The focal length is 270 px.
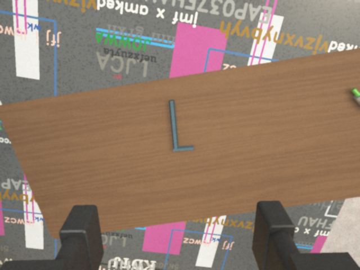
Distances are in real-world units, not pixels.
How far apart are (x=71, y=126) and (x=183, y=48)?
16.9cm

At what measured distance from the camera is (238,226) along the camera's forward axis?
0.42 m

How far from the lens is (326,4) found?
11.82 inches

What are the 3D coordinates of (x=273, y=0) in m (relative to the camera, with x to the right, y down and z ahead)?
(0.101, -0.146, 0.298)

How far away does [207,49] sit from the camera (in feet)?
1.03

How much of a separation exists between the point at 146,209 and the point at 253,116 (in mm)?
198

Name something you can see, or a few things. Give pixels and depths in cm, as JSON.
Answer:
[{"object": "hex key", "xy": [175, 129], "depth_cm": 34.6}]

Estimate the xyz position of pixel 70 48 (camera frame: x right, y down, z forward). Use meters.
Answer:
(-0.124, -0.099, 0.312)

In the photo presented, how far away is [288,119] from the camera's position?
1.150 ft

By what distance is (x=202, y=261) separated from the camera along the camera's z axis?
0.44 m

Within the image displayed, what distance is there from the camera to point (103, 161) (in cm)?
36.8

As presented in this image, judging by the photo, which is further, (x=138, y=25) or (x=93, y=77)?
(x=93, y=77)

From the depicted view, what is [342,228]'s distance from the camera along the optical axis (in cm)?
158.0

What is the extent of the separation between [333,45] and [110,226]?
38.0cm

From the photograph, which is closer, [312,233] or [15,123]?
[15,123]

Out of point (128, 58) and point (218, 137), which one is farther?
point (218, 137)

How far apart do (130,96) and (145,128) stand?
45mm

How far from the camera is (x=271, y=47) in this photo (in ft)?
1.04
